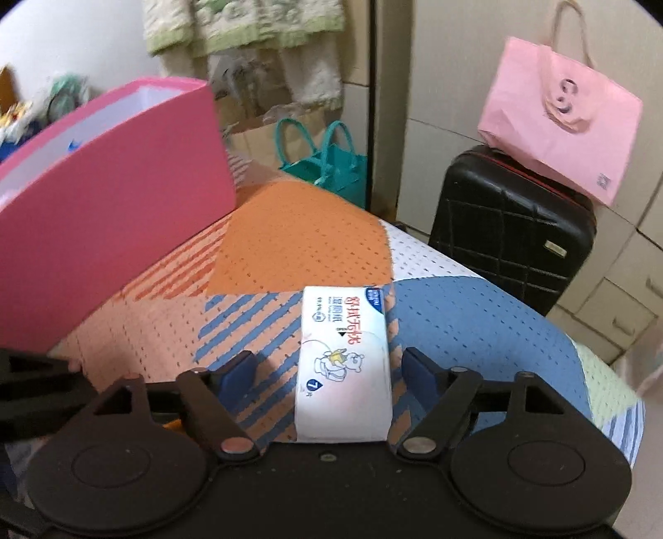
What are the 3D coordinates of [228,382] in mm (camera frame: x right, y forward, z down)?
(-37, 109, 36)

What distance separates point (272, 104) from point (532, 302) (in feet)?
3.949

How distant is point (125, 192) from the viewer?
16.4 cm

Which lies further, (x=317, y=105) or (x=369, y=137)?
(x=317, y=105)

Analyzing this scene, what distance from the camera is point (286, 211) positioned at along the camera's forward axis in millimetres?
242

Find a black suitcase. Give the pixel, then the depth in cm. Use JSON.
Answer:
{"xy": [514, 245], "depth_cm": 54.8}

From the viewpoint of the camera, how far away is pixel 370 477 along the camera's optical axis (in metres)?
0.050

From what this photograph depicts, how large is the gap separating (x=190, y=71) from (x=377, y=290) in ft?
2.803

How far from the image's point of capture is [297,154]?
933 mm

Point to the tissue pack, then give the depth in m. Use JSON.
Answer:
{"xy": [343, 360], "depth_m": 0.130}

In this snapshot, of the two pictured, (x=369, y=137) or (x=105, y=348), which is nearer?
(x=105, y=348)

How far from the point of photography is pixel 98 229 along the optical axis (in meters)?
0.161

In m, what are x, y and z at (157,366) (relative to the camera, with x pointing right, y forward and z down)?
(-0.101, 0.160, 0.047)

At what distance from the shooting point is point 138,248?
195mm

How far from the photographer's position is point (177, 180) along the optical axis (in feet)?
0.624

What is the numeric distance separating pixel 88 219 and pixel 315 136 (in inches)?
36.71

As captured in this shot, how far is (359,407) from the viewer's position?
0.118m

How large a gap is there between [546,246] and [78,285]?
2.273ft

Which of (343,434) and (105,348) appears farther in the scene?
(105,348)

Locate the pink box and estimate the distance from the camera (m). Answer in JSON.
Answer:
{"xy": [116, 207], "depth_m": 0.163}
